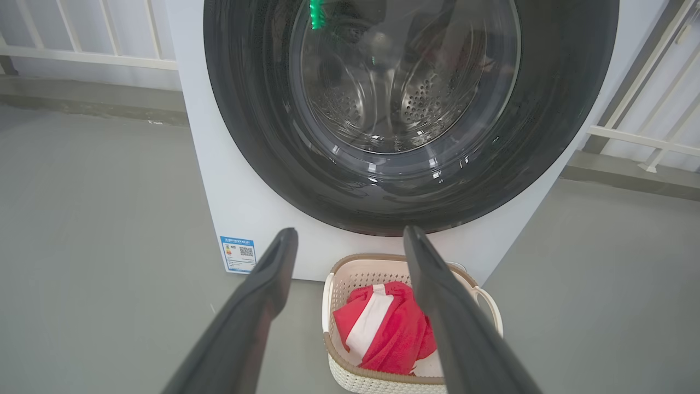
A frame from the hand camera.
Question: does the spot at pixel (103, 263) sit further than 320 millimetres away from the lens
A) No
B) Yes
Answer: B)

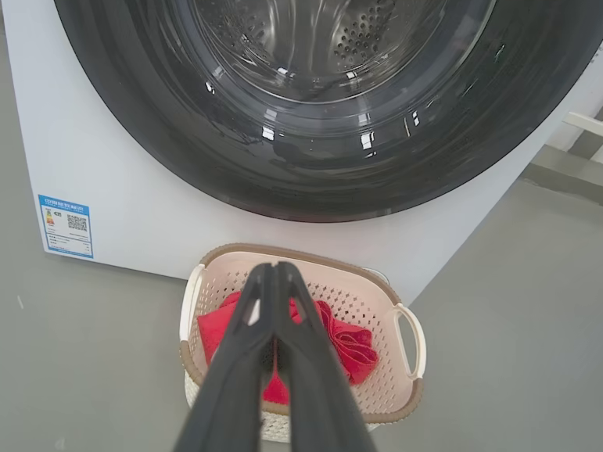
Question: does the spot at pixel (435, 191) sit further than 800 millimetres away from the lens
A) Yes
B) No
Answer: B)

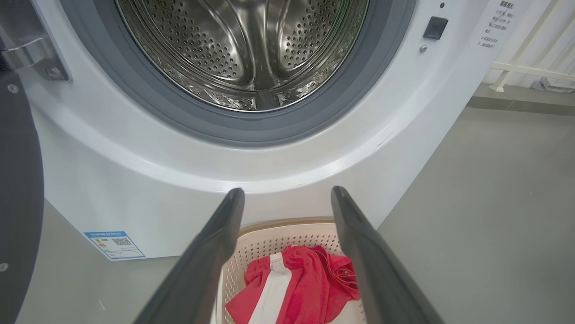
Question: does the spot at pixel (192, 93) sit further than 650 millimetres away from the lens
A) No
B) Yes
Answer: A)

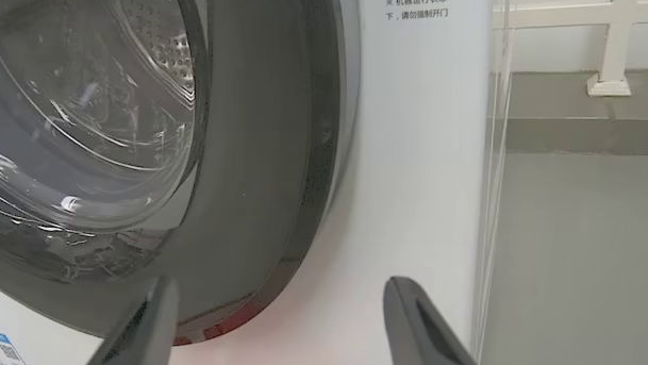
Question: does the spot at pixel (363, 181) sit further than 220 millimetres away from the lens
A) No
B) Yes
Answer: B)

